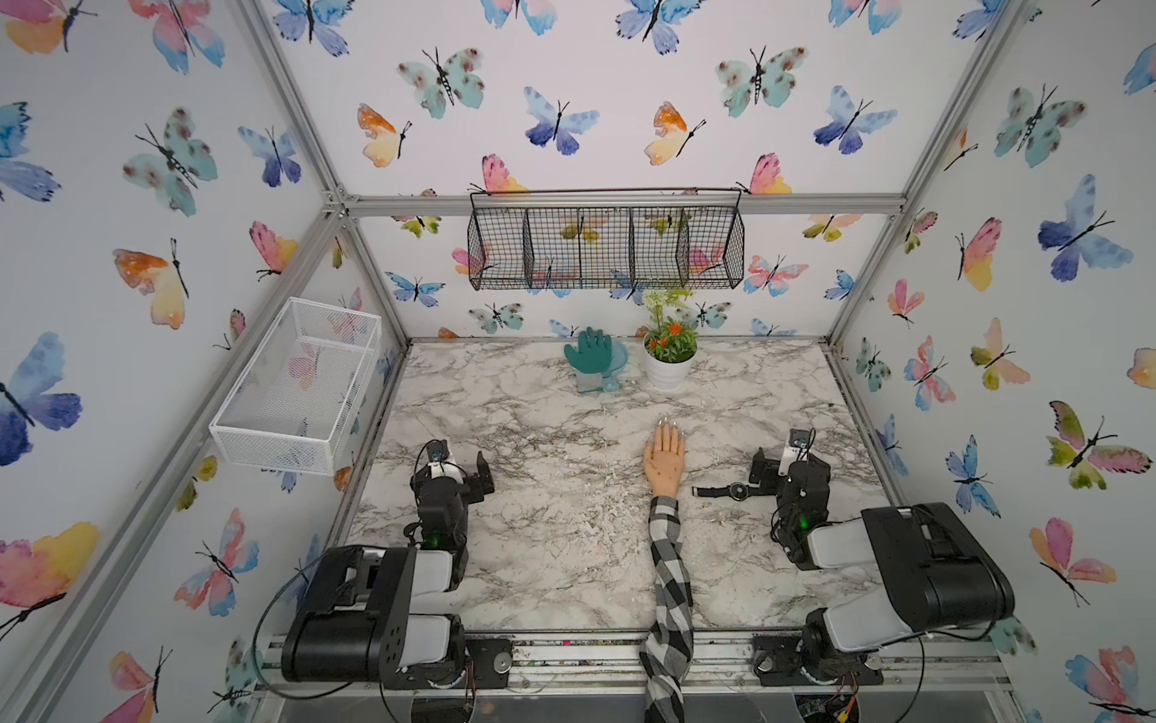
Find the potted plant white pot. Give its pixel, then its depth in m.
(670, 349), 1.027 m
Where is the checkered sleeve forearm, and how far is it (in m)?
(666, 649), 0.706 m
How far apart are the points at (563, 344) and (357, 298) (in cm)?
50.3
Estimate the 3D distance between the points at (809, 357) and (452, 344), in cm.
96.5
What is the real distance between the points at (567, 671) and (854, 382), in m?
0.984
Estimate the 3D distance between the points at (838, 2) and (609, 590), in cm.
105.4
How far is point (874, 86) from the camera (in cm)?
80.5
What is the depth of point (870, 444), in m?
1.064
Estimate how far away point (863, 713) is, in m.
0.711
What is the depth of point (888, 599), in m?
0.498
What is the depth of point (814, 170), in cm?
91.1
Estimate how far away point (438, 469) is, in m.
0.772
